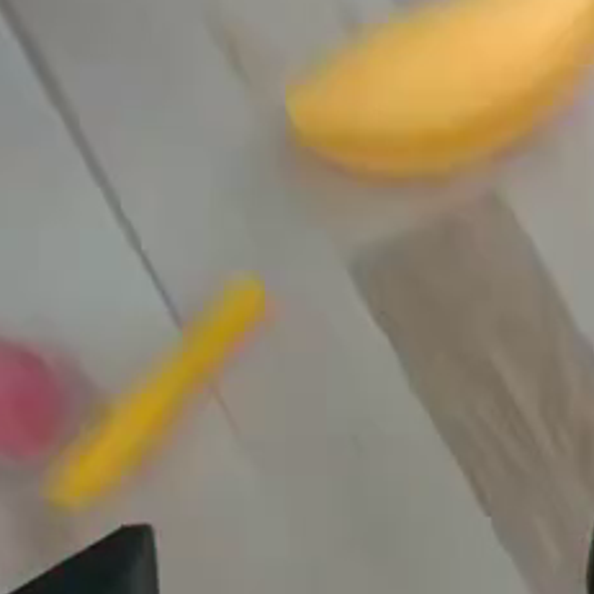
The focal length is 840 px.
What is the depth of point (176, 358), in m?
0.19
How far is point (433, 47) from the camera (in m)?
0.18
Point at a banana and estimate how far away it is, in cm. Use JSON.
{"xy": [448, 81], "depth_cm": 18.4}
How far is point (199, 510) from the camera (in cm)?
19.7
